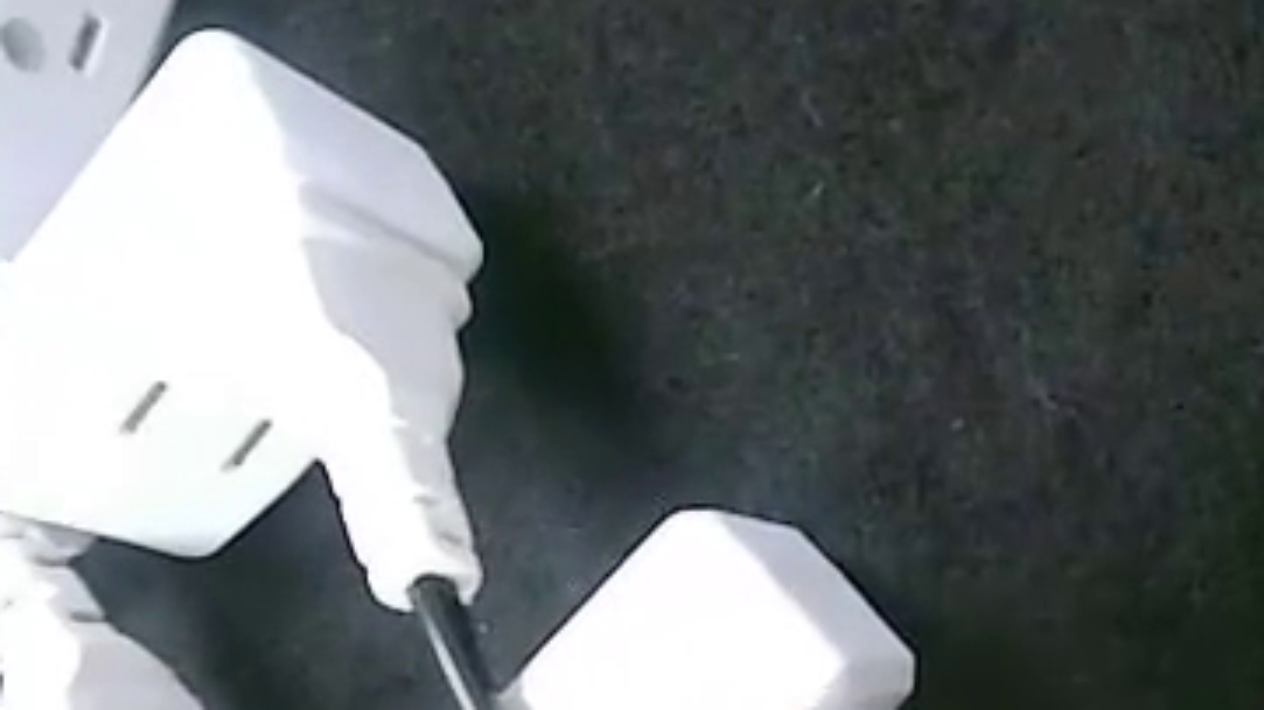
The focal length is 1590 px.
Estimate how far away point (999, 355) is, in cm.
15.3
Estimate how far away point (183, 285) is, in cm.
14.7
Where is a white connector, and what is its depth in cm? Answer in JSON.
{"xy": [229, 313], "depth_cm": 14.8}
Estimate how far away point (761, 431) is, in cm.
15.8
